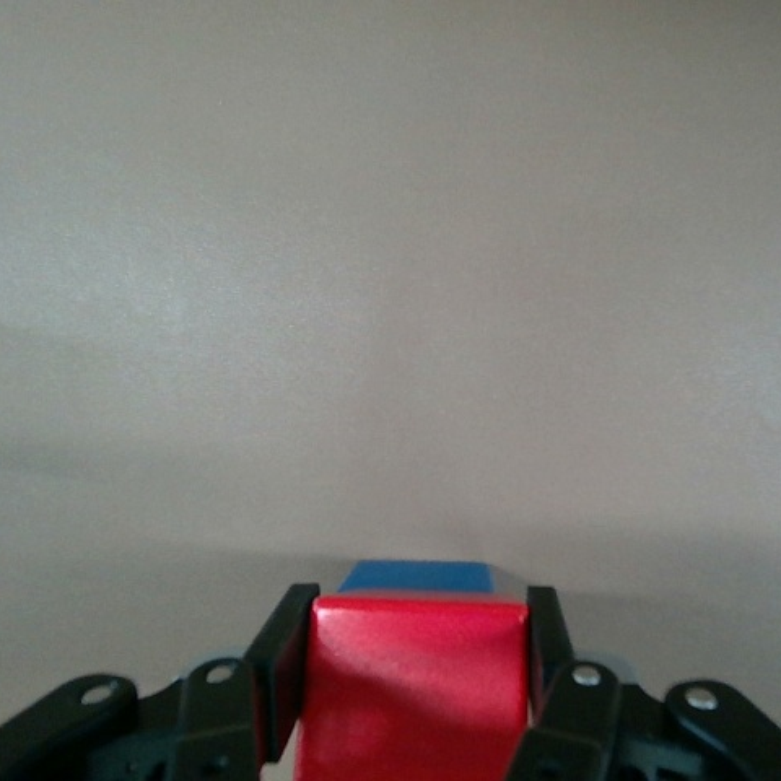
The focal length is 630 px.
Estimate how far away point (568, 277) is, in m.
0.243
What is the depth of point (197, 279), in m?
0.241
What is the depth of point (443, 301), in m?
0.242
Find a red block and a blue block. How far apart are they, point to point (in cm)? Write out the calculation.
Red block: at (415, 676), depth ≈ 14.3 cm
Blue block: at (383, 573), depth ≈ 22.0 cm
Gap across the image ≈ 1.8 cm
Depth gap = 22.0 − 14.3 = 7.7 cm
Distance = √(gap across the image² + depth gap²) = √(1.8² + 7.7²) = 7.9 cm
